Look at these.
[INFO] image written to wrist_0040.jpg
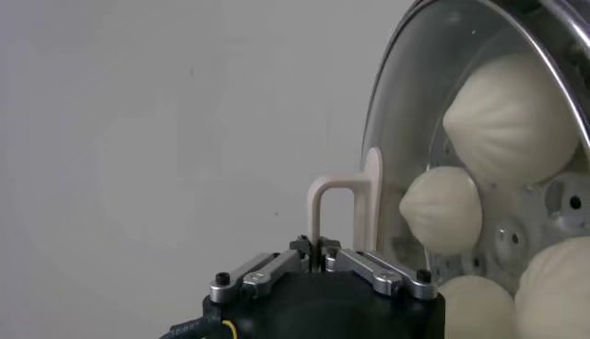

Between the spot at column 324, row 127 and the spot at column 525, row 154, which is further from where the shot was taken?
the spot at column 324, row 127
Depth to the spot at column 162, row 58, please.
47.2 centimeters
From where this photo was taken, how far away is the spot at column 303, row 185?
50.3 centimeters
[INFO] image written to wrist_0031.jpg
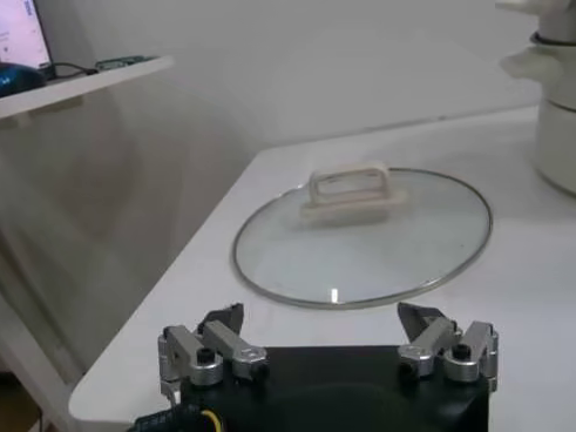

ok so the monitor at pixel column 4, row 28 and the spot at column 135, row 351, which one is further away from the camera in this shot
the monitor at pixel column 4, row 28
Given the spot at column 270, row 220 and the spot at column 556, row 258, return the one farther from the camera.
the spot at column 270, row 220
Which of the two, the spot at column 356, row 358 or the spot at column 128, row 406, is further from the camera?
the spot at column 128, row 406
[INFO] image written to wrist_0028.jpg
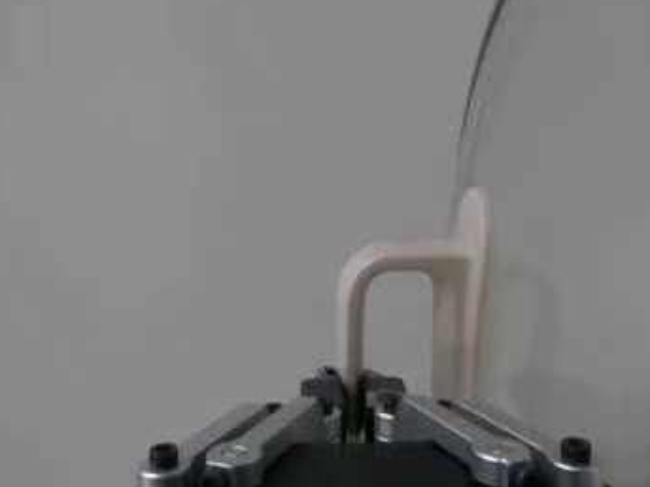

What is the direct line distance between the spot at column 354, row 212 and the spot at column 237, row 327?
14.7 centimeters
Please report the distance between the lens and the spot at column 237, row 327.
55.6 centimeters
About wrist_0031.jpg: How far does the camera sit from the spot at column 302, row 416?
12.7 centimeters
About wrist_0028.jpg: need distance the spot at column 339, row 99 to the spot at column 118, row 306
26.6 centimeters
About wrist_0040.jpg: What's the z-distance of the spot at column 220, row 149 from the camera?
49.3 centimeters
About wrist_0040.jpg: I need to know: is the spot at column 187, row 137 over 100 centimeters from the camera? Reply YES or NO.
NO
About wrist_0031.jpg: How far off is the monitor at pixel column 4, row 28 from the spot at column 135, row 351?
71.2 centimeters
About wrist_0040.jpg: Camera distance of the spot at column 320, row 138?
49.4 centimeters
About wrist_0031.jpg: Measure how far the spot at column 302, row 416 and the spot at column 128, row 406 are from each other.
20.7 centimeters
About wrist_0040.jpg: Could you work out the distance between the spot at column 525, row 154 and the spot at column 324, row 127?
34.4 centimeters
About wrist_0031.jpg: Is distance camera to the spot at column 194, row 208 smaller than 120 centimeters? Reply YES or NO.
YES
